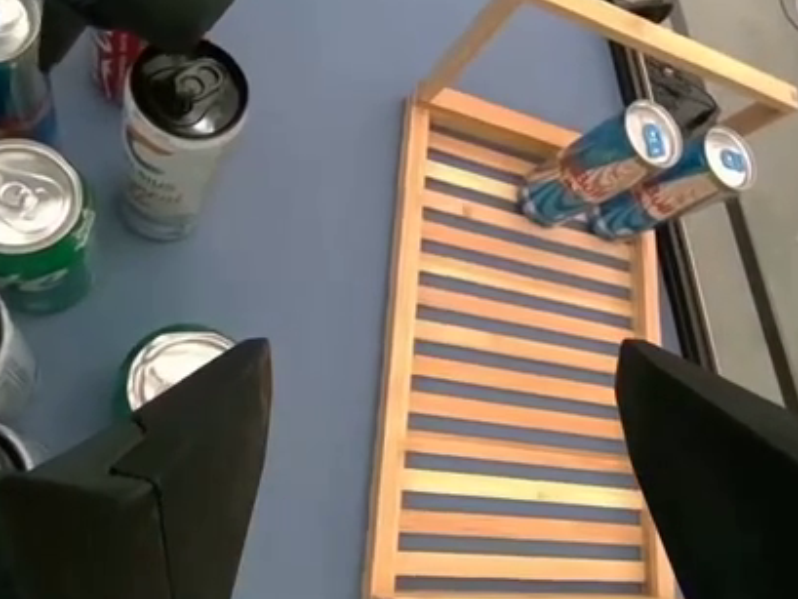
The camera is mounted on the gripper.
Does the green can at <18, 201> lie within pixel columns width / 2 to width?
no

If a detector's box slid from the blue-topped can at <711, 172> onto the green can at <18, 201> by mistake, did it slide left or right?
left

